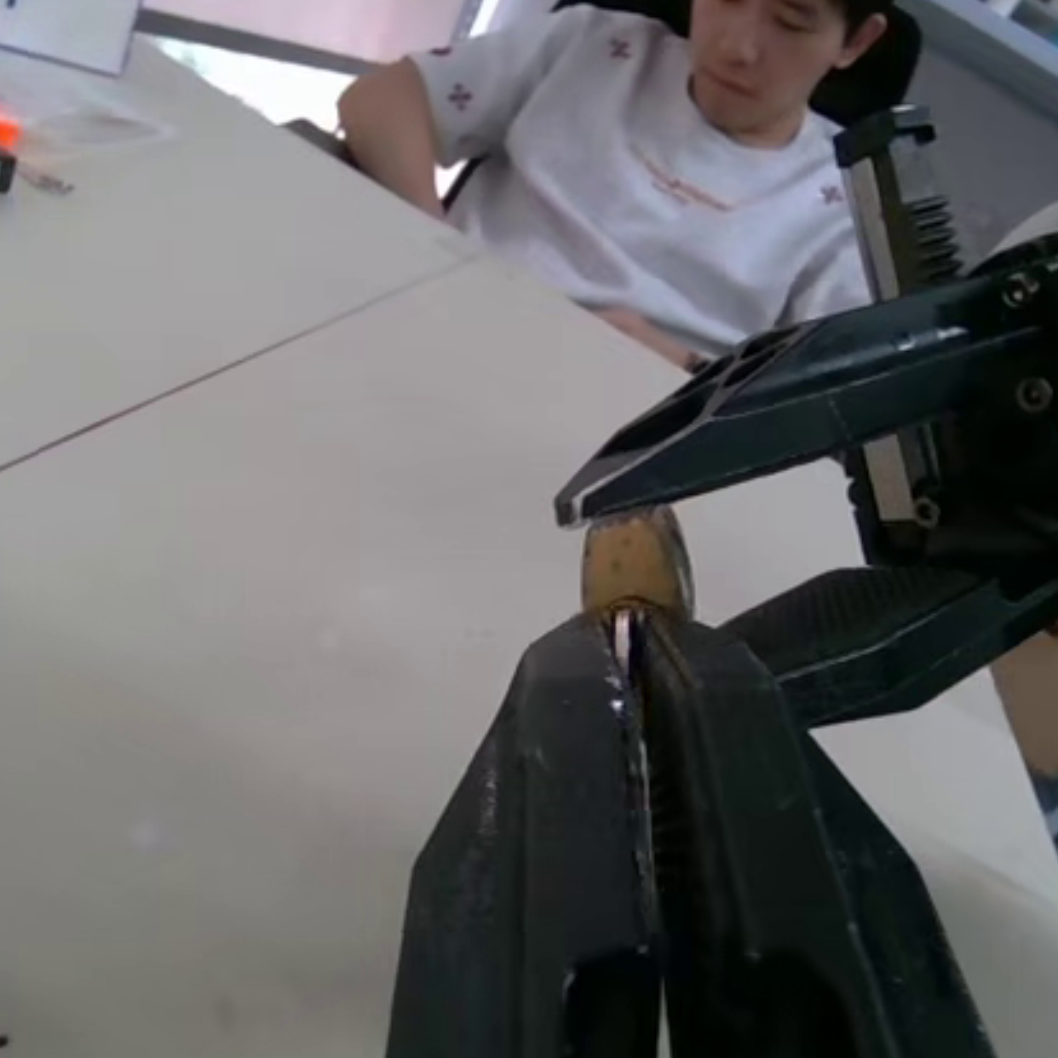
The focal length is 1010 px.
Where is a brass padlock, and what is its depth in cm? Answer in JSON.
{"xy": [637, 566], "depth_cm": 10.0}
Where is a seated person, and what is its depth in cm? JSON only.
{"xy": [658, 134], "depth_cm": 94.4}
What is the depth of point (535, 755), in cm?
7.0
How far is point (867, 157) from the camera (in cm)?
15.4
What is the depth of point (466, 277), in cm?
61.2
